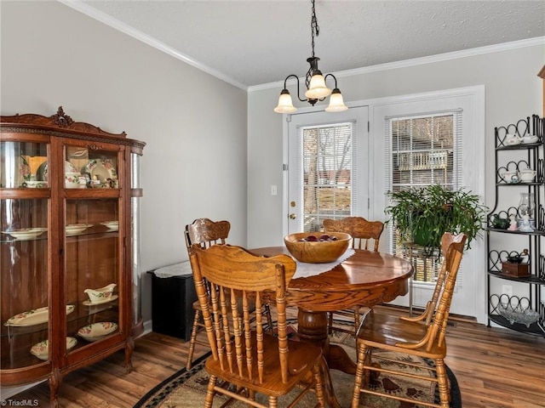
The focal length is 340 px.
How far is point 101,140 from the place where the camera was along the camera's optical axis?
210 centimetres

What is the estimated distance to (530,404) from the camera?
1889mm

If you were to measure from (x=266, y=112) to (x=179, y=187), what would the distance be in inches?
60.7

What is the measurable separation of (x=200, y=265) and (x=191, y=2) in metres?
1.92

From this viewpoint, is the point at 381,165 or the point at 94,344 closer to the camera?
the point at 94,344

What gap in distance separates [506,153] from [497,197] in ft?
1.30

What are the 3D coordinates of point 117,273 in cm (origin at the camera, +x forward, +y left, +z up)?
(222, 100, -45)

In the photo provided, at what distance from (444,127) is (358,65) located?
107cm

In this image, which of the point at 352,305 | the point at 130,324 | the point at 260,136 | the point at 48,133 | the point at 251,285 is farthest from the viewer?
the point at 260,136

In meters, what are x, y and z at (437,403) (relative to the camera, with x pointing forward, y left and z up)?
(1.90, -0.91, -1.11)

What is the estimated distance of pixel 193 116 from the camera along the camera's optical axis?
342 cm

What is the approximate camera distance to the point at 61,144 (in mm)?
1865

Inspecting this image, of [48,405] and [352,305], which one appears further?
[48,405]

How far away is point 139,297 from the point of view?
245 centimetres

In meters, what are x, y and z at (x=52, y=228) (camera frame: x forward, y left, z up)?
(1.85, 1.19, -0.13)

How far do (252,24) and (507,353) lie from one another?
3.12 metres

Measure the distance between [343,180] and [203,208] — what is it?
1537 millimetres

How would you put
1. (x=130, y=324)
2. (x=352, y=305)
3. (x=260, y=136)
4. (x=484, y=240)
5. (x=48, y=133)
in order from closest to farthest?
(x=352, y=305) < (x=48, y=133) < (x=130, y=324) < (x=484, y=240) < (x=260, y=136)

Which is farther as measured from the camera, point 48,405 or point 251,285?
point 48,405

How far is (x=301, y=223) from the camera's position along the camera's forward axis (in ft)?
13.0

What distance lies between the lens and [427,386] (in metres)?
2.06

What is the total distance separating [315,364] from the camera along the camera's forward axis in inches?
58.1

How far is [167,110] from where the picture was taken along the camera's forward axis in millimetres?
3107
